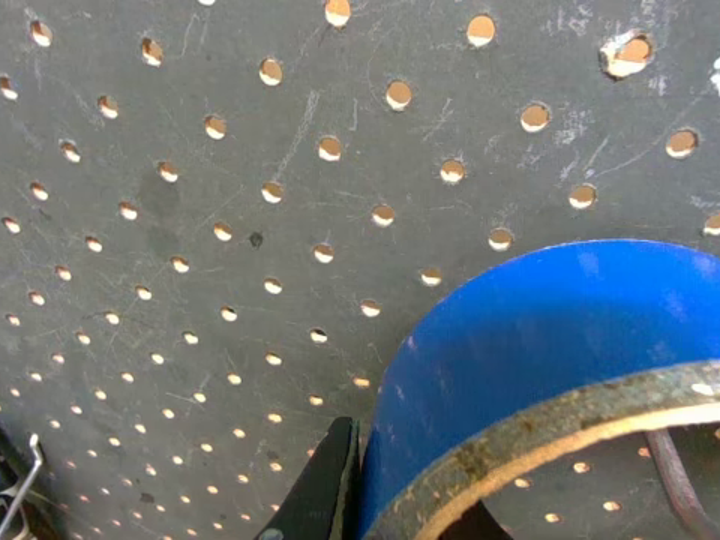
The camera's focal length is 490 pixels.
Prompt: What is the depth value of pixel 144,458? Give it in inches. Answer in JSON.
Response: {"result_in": 7.1}

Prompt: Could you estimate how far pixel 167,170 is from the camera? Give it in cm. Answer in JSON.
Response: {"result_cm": 11.7}

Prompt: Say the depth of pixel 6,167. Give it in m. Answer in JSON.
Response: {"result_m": 0.125}

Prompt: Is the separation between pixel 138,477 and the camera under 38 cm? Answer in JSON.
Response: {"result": true}

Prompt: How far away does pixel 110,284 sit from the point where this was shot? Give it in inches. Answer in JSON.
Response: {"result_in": 5.4}

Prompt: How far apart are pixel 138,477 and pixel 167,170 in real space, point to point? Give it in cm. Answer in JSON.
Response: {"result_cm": 13.3}

